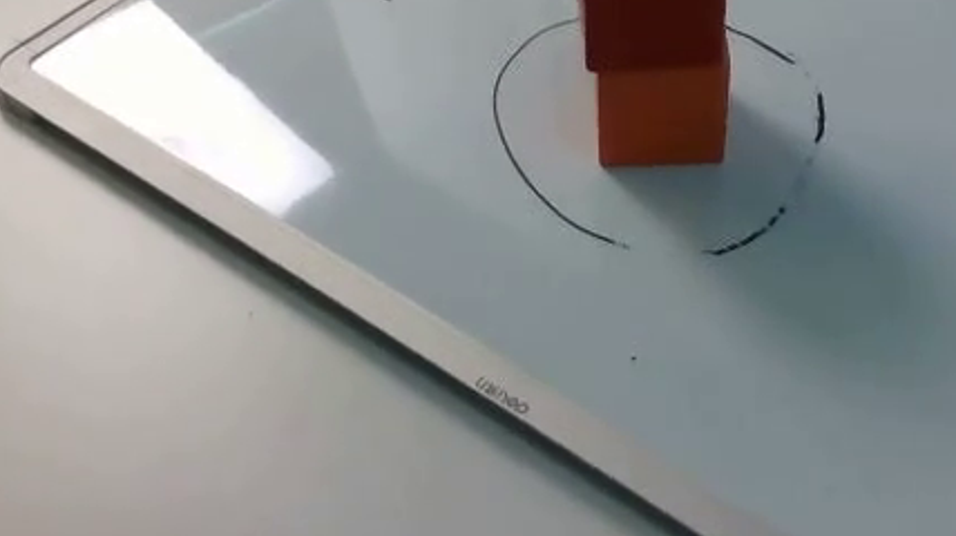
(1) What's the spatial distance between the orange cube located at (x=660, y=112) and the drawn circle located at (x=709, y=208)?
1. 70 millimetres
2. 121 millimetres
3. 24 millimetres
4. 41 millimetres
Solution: 4
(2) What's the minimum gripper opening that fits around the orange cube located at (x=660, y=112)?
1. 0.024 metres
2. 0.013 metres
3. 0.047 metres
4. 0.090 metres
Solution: 3
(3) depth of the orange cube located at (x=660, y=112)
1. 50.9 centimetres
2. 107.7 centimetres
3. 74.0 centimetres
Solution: 1
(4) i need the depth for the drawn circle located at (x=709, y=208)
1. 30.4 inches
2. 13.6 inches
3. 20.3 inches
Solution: 3
